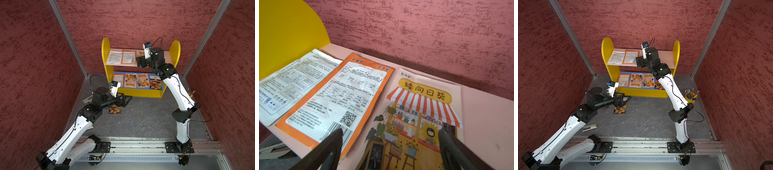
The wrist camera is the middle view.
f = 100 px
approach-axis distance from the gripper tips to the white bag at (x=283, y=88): 80 mm
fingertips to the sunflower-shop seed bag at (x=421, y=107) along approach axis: 58 mm
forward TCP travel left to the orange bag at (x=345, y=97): 68 mm
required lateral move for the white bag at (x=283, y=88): left
